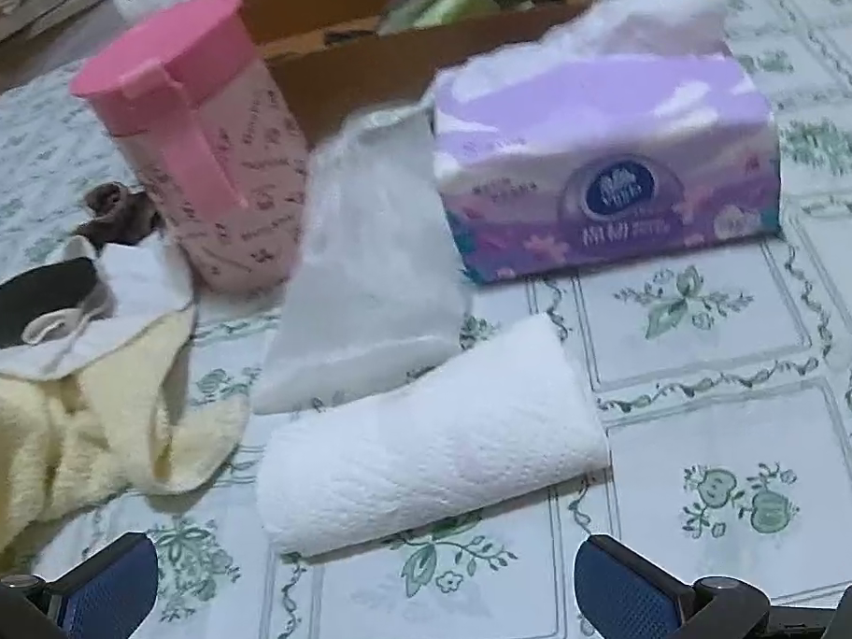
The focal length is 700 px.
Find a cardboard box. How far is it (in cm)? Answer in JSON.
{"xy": [297, 18], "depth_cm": 56.9}
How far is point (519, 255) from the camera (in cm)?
27.6
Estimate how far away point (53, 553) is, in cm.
28.8
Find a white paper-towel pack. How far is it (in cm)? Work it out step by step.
Location: (504, 422)
Endpoints: (257, 499), (583, 386)
Size in the image = sqrt((583 - 257)^2 + (499 - 386)^2) = 345 px
Physical size: about 11.8 cm
Distance from the camera = focal length * physical size / size in the image = 700 * 11.8 / 345 = 23.9 cm
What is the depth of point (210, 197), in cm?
30.0
